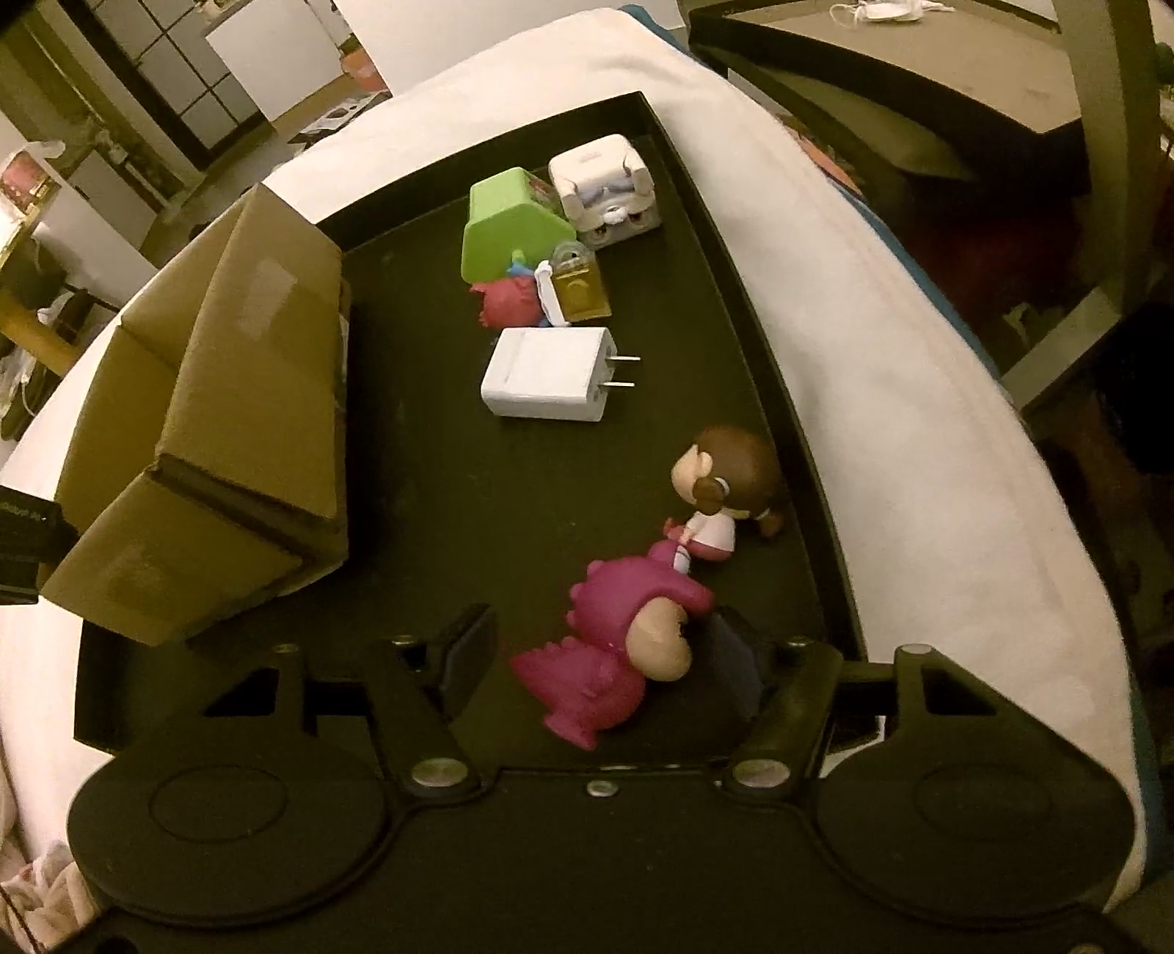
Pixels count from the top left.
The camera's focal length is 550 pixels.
spatial distance the brown-haired doll near (727, 475) to the white plug charger near (544, 372) ... 3.3 in
breadth of the white plug charger ... 1.9 in
nearest to cam (the brown-haired doll|the black tray near (470, 505)) ... The brown-haired doll
